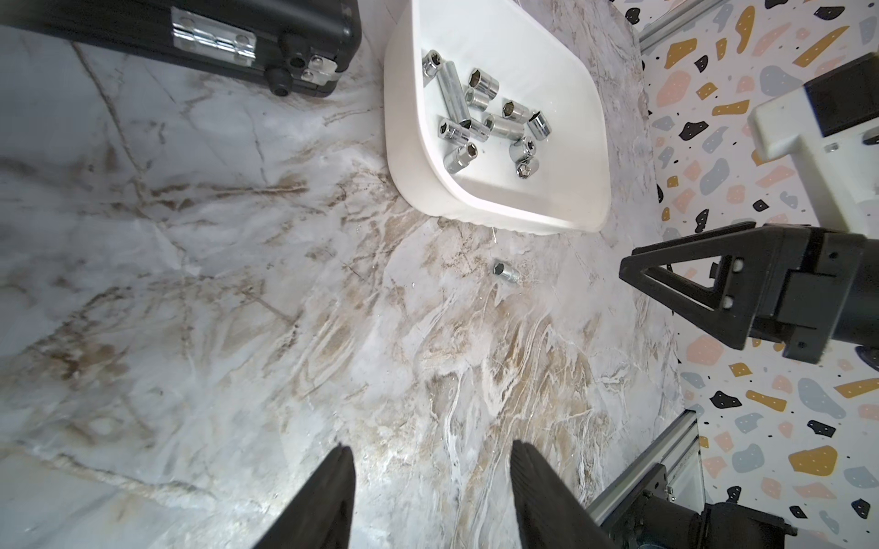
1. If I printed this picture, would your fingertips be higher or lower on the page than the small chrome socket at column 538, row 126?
lower
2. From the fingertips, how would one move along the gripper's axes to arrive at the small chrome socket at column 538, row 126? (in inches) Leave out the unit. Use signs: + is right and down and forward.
(4.6, -3.2, 12.5)
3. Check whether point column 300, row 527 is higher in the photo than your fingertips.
no
